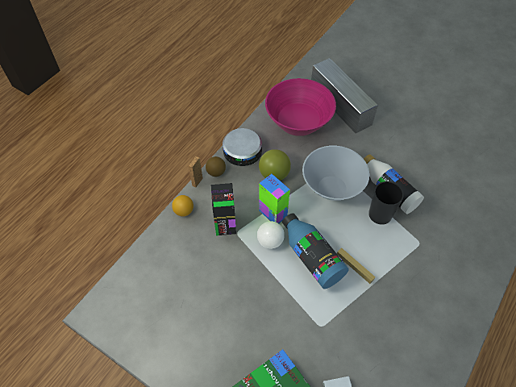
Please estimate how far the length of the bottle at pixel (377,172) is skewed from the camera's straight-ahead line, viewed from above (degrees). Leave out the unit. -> 37
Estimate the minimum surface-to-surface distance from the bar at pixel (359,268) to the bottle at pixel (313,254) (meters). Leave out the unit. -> 0.016
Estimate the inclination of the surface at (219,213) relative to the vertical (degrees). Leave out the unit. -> 0
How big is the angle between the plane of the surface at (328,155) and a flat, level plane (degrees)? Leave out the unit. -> 59
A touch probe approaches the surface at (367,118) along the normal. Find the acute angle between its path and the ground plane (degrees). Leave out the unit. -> 0
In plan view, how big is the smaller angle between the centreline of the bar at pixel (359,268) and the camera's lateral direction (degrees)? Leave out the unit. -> 47
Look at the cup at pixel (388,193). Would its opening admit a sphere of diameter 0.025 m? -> Yes.
